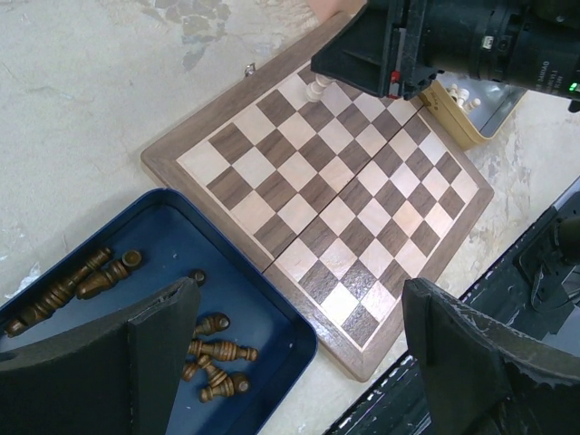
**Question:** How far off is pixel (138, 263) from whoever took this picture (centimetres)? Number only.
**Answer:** 31.0

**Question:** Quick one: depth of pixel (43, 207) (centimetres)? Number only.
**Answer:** 32.5

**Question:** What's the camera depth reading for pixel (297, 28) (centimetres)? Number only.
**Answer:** 44.5

